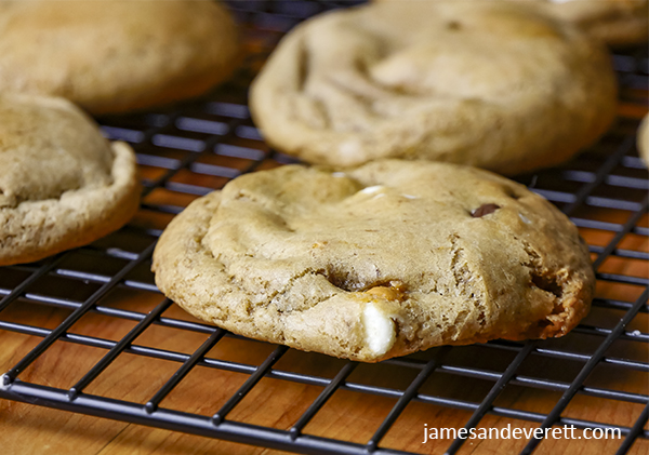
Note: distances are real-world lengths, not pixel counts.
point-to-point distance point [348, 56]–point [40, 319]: 4.3 in
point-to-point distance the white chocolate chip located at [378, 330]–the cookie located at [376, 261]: 0.6 in
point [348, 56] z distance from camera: 12.3 in
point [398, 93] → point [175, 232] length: 3.2 in
